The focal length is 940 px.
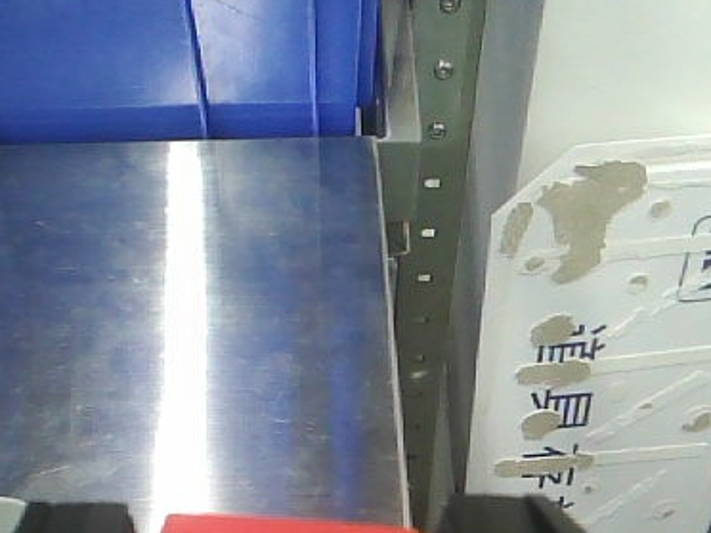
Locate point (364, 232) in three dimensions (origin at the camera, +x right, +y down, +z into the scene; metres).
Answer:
(0.004, -0.018, 0.498)

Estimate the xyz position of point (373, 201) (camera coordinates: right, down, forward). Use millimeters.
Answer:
(10, -35, 518)

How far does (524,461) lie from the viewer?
41.70 inches

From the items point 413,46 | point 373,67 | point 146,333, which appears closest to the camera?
point 146,333

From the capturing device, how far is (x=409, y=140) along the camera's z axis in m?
0.577

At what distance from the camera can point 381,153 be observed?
1.881ft

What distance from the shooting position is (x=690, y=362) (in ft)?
3.258

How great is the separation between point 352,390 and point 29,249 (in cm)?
19.6

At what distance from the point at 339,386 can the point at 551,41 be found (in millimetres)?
467

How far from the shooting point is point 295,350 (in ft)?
1.415

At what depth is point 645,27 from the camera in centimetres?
78.2

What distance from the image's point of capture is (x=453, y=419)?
3.568 ft

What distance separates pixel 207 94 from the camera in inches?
21.70

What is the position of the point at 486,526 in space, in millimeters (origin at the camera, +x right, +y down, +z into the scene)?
(14, 28, 104)

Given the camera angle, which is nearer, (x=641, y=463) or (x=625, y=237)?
(x=625, y=237)

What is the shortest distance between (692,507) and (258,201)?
2.743 feet

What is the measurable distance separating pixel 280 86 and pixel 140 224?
0.117m

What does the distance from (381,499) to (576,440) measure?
719 mm

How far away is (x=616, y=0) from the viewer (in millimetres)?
766

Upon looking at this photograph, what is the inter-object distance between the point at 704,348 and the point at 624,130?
10.84 inches

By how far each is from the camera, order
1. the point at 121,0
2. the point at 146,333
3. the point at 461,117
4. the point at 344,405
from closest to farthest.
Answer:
the point at 344,405
the point at 146,333
the point at 121,0
the point at 461,117

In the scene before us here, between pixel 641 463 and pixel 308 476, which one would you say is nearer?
pixel 308 476

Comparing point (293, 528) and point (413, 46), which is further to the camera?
point (413, 46)
